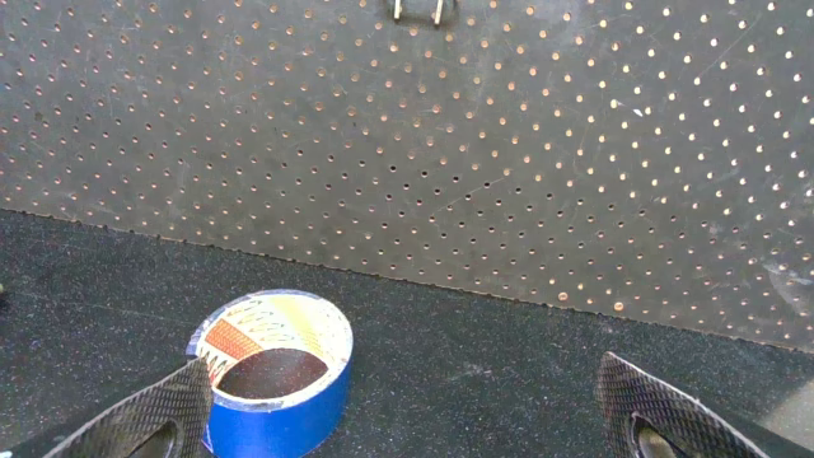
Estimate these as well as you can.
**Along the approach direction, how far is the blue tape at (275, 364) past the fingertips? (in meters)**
0.132 meters.

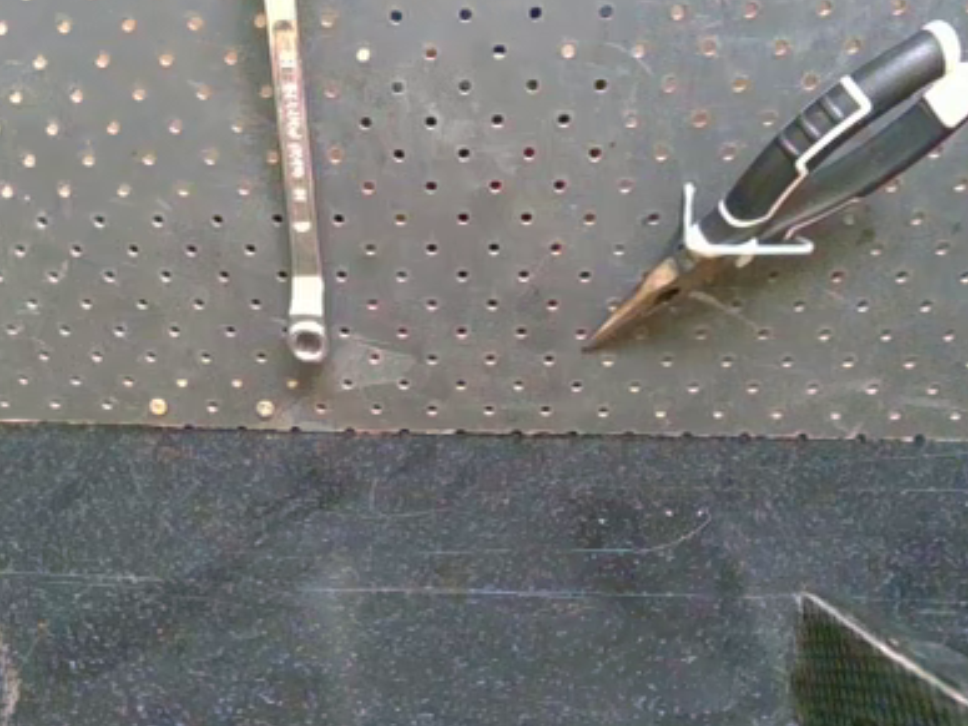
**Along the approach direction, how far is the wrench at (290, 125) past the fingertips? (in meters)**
0.253 meters.

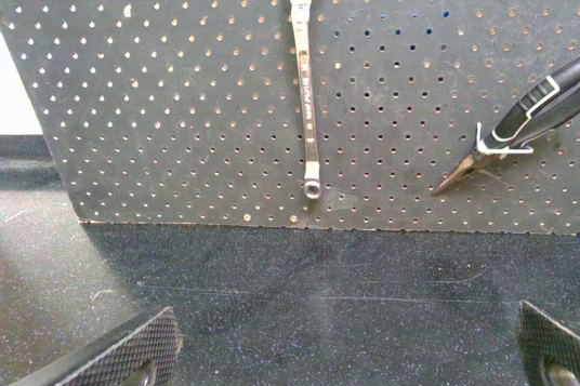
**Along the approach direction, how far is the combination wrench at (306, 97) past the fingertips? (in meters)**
0.254 meters.

